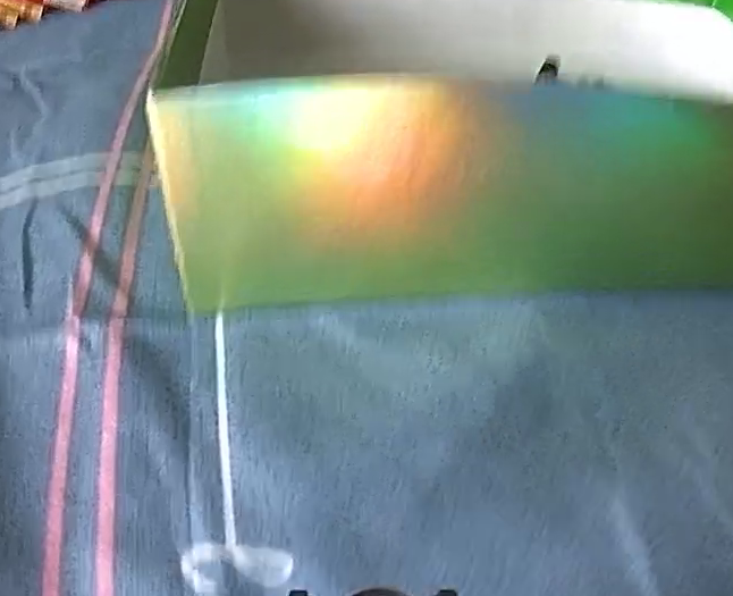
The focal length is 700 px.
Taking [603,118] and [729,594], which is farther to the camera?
[603,118]

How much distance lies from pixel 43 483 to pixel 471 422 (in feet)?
0.367

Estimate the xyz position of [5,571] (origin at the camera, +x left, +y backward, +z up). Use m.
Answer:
(0.087, -0.141, -0.061)

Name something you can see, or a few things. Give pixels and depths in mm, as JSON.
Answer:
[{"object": "open green box", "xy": [548, 213], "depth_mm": 189}]

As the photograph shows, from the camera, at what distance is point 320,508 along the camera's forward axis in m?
0.157

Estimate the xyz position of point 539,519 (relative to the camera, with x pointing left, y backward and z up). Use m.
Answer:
(-0.041, -0.155, -0.051)

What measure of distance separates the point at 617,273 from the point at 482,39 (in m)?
0.191

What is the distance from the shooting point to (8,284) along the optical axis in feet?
0.717

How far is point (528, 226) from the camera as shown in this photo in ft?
0.627

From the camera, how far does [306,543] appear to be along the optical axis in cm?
15.0

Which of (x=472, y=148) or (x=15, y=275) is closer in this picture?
(x=472, y=148)

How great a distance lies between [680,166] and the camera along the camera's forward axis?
7.06 inches

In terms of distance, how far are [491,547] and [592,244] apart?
0.313 ft

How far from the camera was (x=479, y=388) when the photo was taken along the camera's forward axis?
184 millimetres

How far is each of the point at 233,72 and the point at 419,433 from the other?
9.30 inches

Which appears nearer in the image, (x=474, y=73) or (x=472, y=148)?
(x=472, y=148)

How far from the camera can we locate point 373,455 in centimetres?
16.8

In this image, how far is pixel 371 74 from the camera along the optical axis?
13.81 inches
